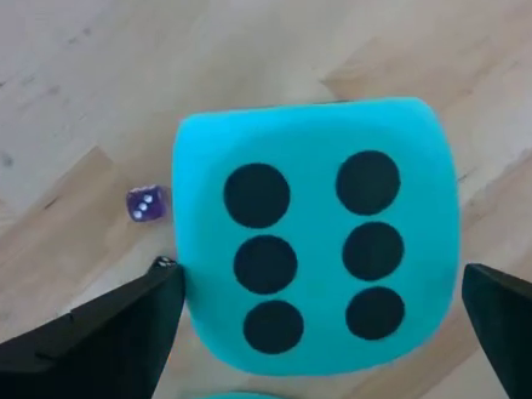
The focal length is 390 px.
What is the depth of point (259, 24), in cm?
16.4
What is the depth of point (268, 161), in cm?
10.3
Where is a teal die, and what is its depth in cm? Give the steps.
Pixel: (314, 235)
Opposite edges: (178, 250), (459, 229)
Apparent size = sqrt((459 - 178)^2 + (250 - 229)^2) = 282 px
Actual size ≈ 7.9 cm
Distance from the camera = focal length * actual size / apparent size = 390 * 7.9 / 282 = 10.9 cm
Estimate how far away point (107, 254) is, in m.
0.182
